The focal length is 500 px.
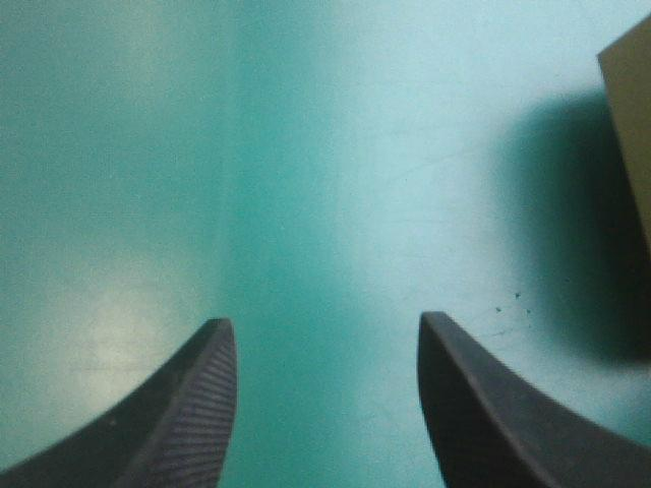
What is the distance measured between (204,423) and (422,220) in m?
0.22

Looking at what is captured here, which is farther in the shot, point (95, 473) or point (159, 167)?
point (159, 167)

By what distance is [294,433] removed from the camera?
0.913 ft

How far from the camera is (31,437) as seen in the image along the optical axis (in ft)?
0.91

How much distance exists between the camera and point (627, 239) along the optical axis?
296 mm

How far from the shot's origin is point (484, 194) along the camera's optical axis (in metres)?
0.30

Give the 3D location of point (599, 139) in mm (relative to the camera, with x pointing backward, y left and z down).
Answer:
(-304, -166, -48)

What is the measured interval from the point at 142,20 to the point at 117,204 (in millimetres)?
115

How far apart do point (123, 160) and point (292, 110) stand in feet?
0.34

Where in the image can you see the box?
[631, 113]

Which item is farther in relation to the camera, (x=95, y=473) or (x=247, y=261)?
(x=247, y=261)

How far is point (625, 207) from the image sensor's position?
0.30 metres

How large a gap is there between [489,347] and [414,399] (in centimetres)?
5.2

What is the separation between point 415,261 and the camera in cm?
29.3

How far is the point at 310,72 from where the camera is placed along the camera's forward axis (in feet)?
1.01

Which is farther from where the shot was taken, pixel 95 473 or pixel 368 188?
pixel 368 188

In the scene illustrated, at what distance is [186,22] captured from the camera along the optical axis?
31.2 cm

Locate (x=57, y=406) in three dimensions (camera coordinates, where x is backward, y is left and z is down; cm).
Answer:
(-27.9, 14.5, 10.3)
